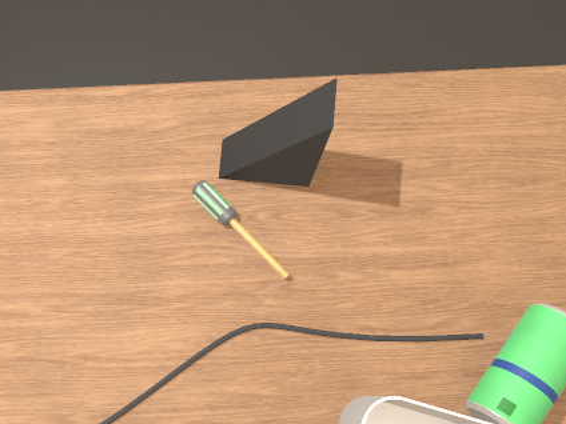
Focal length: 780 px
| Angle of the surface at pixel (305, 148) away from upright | 0° |
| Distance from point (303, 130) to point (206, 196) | 6 inches |
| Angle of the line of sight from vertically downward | 14° |
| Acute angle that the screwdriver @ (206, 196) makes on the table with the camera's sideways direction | 45° |
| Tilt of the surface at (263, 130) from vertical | 27° |
